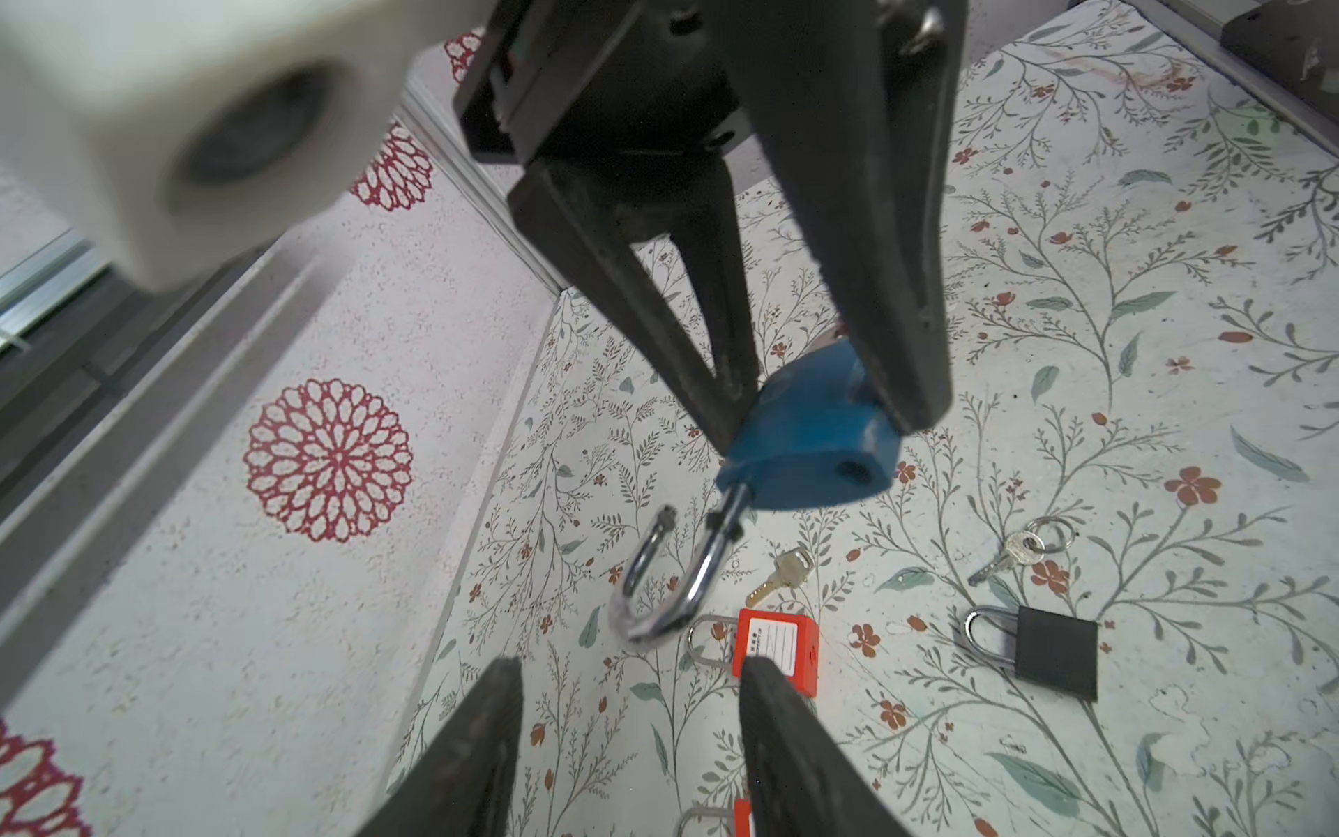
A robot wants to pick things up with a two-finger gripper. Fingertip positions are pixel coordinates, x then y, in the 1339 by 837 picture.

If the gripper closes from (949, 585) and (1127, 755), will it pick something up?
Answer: Yes

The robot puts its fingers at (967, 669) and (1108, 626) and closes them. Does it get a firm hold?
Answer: No

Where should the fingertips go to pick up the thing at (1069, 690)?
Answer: [[1022, 709], [1028, 589]]

